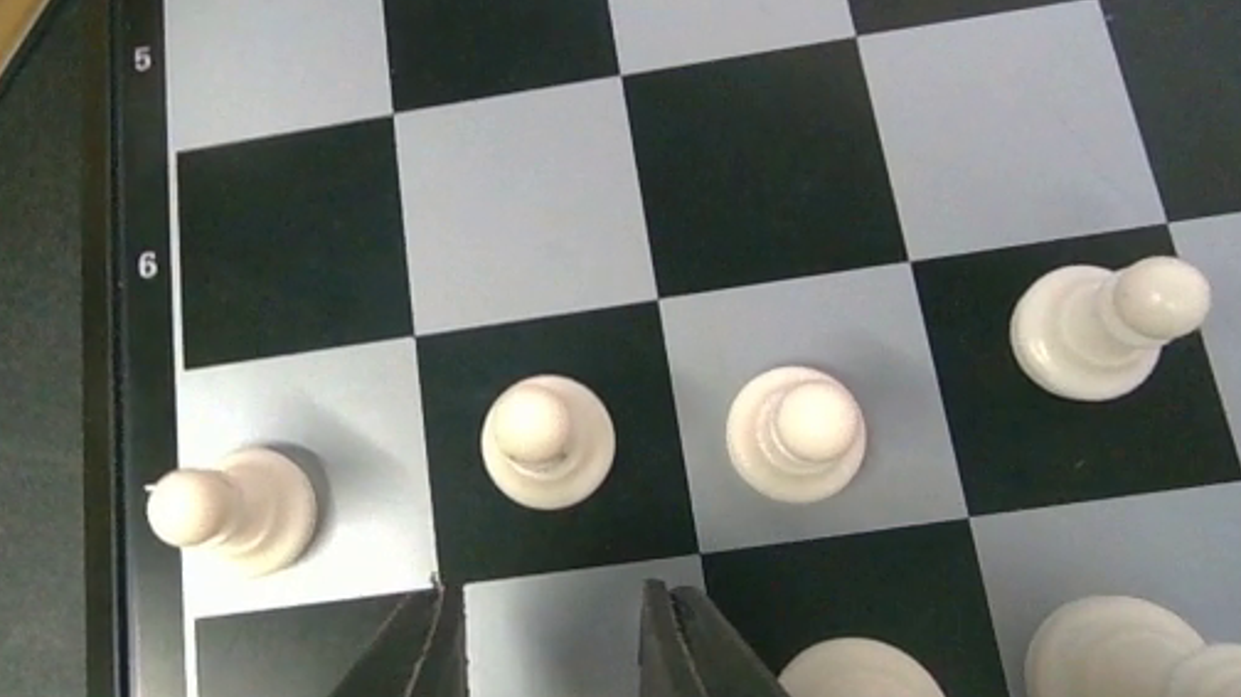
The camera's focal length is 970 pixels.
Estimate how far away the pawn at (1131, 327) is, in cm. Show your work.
Real span ~ 2.1 cm
Opposite edges: (1013, 341), (1204, 320)
Span in the image = sqrt((1204 - 1013)**2 + (341 - 320)**2) = 192 px
Depth = focal length * real span / span in the image = 970 * 2.1 / 192 = 10.6 cm
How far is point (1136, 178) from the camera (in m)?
0.119
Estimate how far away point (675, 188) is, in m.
0.126
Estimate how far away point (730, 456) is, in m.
0.116
